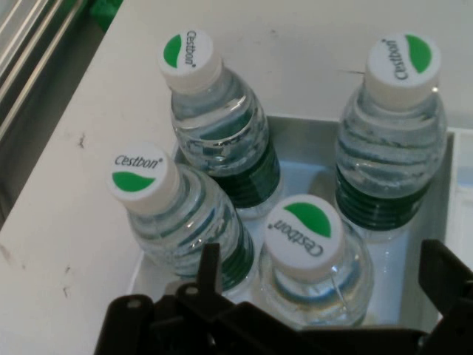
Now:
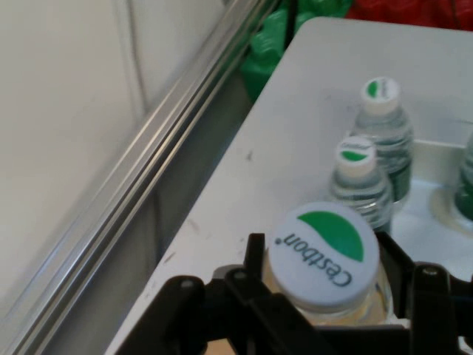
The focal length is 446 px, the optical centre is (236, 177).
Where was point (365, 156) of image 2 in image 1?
[154, 179]
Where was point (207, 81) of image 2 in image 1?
[33, 35]
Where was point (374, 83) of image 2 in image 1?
[176, 41]
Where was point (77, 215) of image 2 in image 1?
out of view
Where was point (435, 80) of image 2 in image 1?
[317, 18]
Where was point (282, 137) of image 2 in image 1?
[124, 111]
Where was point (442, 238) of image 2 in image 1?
hidden
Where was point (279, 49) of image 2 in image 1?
out of view
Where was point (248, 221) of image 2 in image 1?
[78, 238]
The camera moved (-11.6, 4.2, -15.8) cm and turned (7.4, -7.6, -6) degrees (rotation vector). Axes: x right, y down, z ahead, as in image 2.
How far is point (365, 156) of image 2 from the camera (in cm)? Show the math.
Match in image 1: (154, 179)
Lens distortion: small
Without the rotation = (154, 179) rotated by (-7.4, 7.6, 6) degrees = (211, 231)
Parallax in x = 211 - 365 = -154 px
Pixels from centre = 211 - 236 = -25 px
Depth = (focal length * move right - pixels from centre * move ahead) / parallax = (446 * (-11.6) - (-25) * (-15.8)) / (-154) = (-5173.6 - 395) / (-154) = -5568.6 / (-154) = 36.2 cm
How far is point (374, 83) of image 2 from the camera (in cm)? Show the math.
Match in image 1: (176, 41)
Lens distortion: small
Without the rotation = (176, 41) rotated by (-7.4, 7.6, 6) degrees = (247, 100)
Parallax in x = 247 - 374 = -127 px
Pixels from centre = 247 - 236 = 11 px
Depth = (focal length * move right - pixels from centre * move ahead) / parallax = (446 * (-11.6) - 11 * (-15.8)) / (-127) = (-5173.6 - (-173.8)) / (-127) = -4999.8 / (-127) = 39.4 cm
